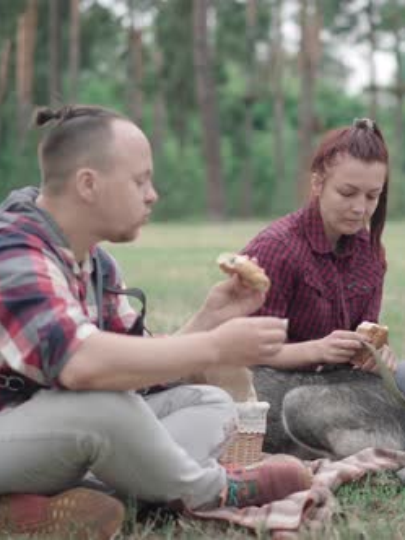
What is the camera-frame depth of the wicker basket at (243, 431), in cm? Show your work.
Edge pixels: (247, 401), (241, 466)
Physical size parallel to the image plane ≈ 25.6 cm
Size in pixels = √((247 − 241)² + (466 − 401)²) = 65 px
Focal length ≈ 980 px
Depth = focal length × physical size / size in pixels = 980 × 25.6 / 65 = 386.0 cm
